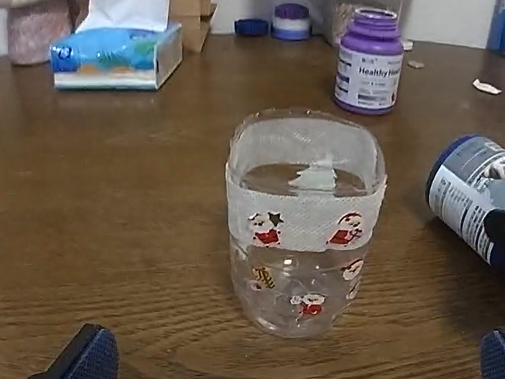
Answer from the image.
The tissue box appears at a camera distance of 0.405 m.
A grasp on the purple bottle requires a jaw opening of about 0.063 m.
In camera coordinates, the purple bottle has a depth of 0.383 m.
